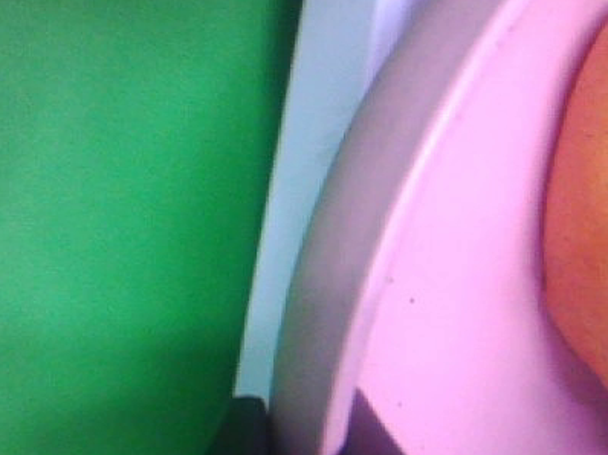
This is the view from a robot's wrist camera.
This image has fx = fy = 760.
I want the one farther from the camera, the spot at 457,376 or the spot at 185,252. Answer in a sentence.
Of the spot at 457,376 and the spot at 185,252, the more remote from the camera is the spot at 185,252.
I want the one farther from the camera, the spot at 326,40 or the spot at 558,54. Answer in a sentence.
Of the spot at 326,40 and the spot at 558,54, the more remote from the camera is the spot at 326,40.
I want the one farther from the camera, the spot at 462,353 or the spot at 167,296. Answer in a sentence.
Of the spot at 462,353 and the spot at 167,296, the more remote from the camera is the spot at 167,296.
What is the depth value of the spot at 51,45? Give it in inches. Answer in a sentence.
The spot at 51,45 lies at roughly 6.3 inches from the camera.
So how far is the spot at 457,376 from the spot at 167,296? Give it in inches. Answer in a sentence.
Measured in 3D, the distance from the spot at 457,376 to the spot at 167,296 is 2.9 inches.
